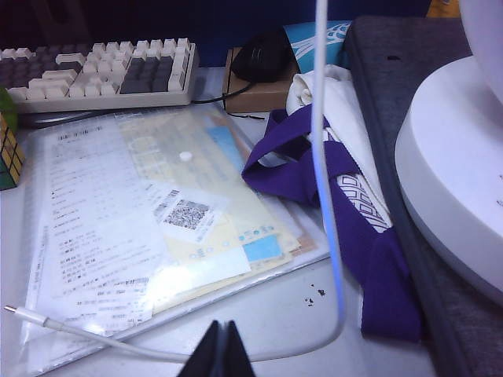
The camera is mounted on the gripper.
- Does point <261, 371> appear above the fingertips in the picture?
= no
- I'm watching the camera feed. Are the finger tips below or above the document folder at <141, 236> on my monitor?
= below
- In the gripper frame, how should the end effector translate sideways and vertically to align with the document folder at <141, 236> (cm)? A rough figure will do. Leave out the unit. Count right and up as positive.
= -8, -9
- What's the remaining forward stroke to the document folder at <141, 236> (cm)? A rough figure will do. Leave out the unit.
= 15
